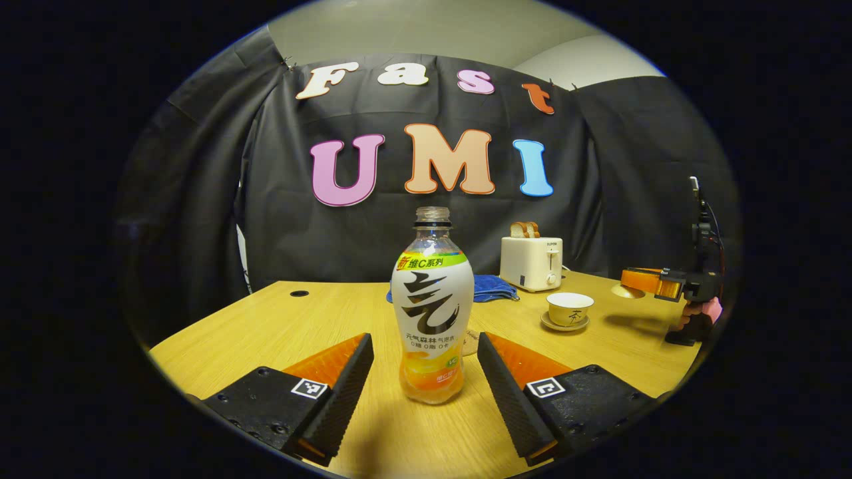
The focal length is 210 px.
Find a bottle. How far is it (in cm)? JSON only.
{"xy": [433, 273], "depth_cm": 14.3}
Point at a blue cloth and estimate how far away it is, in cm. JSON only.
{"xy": [492, 288], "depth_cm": 52.9}
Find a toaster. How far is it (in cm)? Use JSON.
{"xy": [530, 255], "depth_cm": 54.3}
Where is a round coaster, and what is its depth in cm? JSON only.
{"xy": [471, 336], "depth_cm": 30.9}
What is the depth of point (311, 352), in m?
0.238
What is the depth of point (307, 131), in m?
0.698
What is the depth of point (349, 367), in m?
0.094
